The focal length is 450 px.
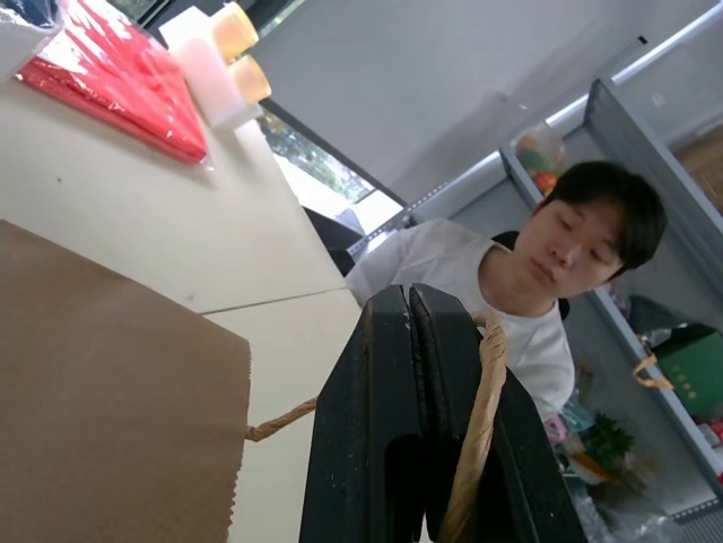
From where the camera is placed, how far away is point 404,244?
887mm

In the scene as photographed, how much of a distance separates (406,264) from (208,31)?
512mm

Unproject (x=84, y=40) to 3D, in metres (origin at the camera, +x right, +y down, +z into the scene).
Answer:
(-0.247, -0.203, 0.387)

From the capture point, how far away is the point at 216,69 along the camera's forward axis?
0.56m

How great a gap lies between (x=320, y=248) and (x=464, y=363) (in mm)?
655

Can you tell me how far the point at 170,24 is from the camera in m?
0.57

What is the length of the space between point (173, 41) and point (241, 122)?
12.6 cm

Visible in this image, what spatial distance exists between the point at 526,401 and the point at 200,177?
1.592ft

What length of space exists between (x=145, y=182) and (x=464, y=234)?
2.027 ft

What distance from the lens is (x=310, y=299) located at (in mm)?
562

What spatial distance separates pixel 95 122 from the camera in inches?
14.84

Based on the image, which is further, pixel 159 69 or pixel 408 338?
pixel 159 69

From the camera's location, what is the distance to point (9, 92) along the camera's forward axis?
0.31 metres

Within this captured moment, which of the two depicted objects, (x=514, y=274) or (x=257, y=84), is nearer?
(x=257, y=84)

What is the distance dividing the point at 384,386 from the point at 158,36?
64.7cm

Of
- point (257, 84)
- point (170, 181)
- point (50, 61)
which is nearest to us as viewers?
point (50, 61)

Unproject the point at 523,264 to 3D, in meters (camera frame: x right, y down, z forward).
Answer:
(0.272, -0.010, 0.761)

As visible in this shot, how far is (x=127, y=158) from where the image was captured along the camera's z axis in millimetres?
388

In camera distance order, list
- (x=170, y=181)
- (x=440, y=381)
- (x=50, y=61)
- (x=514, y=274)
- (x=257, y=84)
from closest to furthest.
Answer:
(x=440, y=381) < (x=50, y=61) < (x=170, y=181) < (x=257, y=84) < (x=514, y=274)

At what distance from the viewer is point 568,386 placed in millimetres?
806

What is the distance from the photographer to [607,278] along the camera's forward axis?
0.71m

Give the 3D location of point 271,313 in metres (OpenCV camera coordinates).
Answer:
(-0.094, 0.045, 0.456)

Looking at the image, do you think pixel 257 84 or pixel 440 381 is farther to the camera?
pixel 257 84
